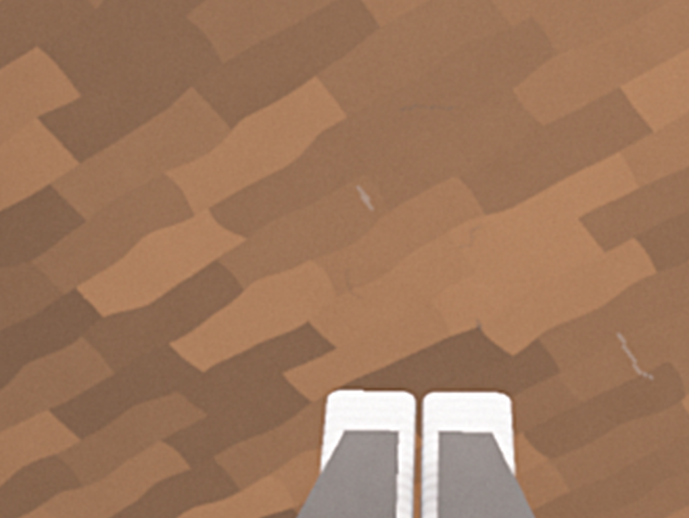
What's the range from the camera to point (109, 3)?
(A) 14.3 inches (B) 10.1 inches (C) 7.1 inches
Answer: (B) 10.1 inches
Along the viewing direction, how far away is point (625, 502)?
(A) 24.9 inches (B) 47.7 inches (C) 13.0 inches (D) 91.5 inches
Answer: (C) 13.0 inches
How far away from the viewer does point (266, 308) sit?
(A) 17.8 inches (B) 11.8 inches
Answer: (B) 11.8 inches
Point (537, 308) and point (109, 3): distance?
(A) 4.5 inches (B) 2.8 inches (C) 1.7 inches
Answer: (A) 4.5 inches
What's the distance from my viewpoint to point (537, 308)?
(A) 8.0 inches (B) 11.6 inches
Answer: (B) 11.6 inches
the depth at point (24, 395)?
(A) 12.5 inches (B) 7.8 inches (C) 20.0 inches (D) 4.9 inches
Answer: (A) 12.5 inches
What's the distance between point (625, 502) and point (24, 395)?
(A) 11.8 inches (B) 6.0 inches
Answer: (B) 6.0 inches
